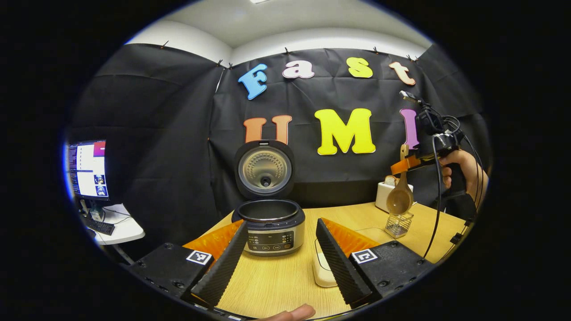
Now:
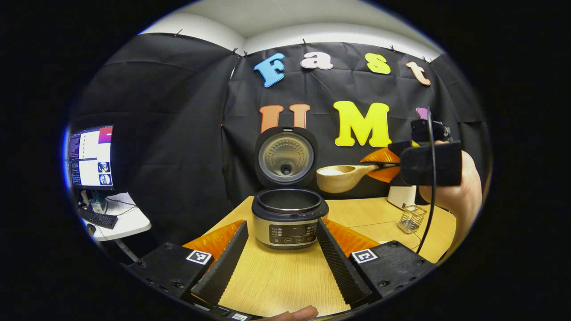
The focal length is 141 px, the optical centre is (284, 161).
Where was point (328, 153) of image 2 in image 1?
[310, 163]
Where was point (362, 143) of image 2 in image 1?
[345, 151]
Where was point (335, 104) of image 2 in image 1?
[316, 113]
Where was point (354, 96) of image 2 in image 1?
[335, 103]
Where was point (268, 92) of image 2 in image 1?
[251, 104]
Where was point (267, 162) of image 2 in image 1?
[247, 175]
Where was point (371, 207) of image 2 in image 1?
[357, 212]
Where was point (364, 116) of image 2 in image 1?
[345, 123]
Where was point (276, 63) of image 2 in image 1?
[259, 74]
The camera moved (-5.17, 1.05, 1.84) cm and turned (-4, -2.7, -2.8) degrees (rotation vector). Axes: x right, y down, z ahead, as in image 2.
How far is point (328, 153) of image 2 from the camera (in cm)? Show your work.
Same point in image 1: (310, 163)
Lens distortion: small
With the camera's turn undone = (310, 163) rotated by (4, 2.7, 2.8) degrees = (317, 155)
Shift in x = 317 − 328 = -11 px
Pixels from centre = 317 − 284 = 33 px
Depth = (focal length × move right − pixels from centre × move ahead) ÷ shift = (141 × (-5.17) − 33 × 1.84) ÷ (-11) = (-728.97 − 60.72) ÷ (-11) = -789.69 ÷ (-11) = 71.8 cm
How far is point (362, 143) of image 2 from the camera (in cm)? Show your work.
Same point in image 1: (345, 151)
Lens distortion: too large to triangulate
Depth ≈ 65.6 cm
